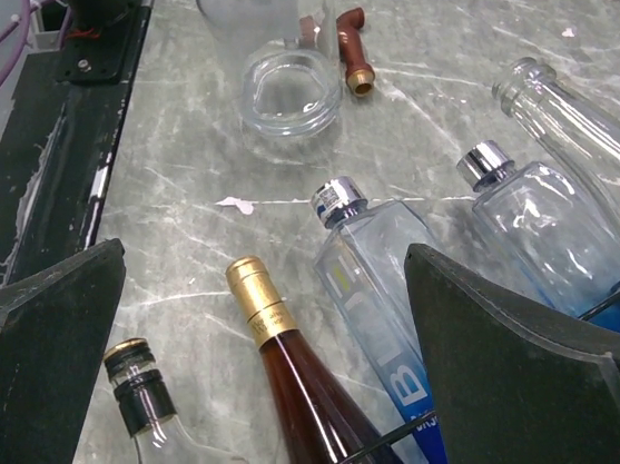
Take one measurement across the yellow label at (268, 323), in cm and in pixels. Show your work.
Real span ≈ 2.6 cm
Edge pixels: (252, 332), (289, 313)
Apparent span = √((289 - 252)² + (332 - 313)²) = 42 px
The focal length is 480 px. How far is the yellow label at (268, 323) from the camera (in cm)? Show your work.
Distance from the camera = focal length · real span / apparent span = 480 · 2.6 / 42 = 29.7 cm
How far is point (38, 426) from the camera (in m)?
0.10
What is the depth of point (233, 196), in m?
0.42
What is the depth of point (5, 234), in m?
0.42
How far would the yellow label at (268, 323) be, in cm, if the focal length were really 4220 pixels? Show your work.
Distance from the camera = focal length · real span / apparent span = 4220 · 2.6 / 42 = 261.2 cm
